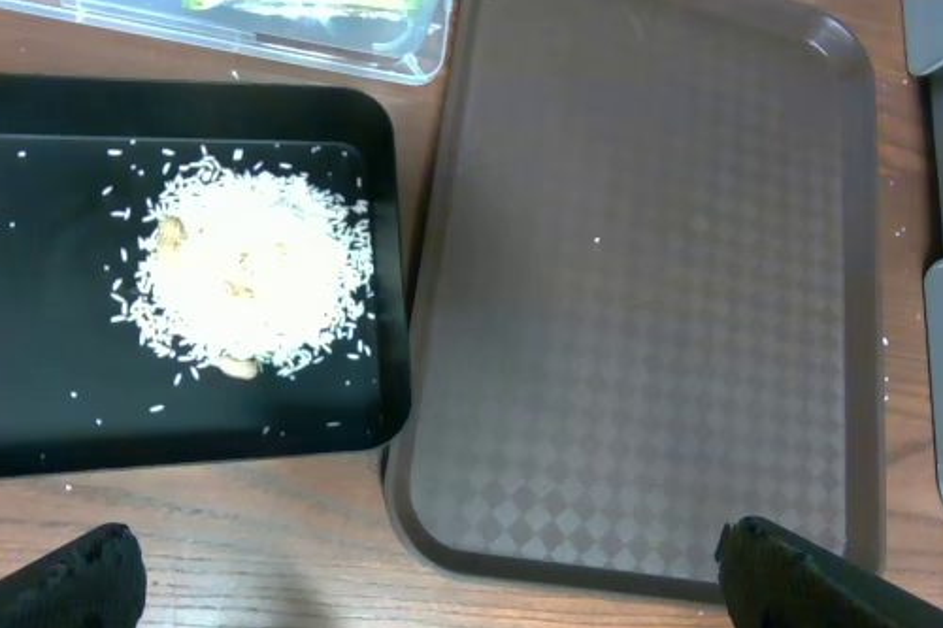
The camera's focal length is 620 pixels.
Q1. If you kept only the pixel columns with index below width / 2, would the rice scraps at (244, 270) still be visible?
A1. Yes

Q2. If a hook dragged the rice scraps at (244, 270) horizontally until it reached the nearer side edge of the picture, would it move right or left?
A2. Left

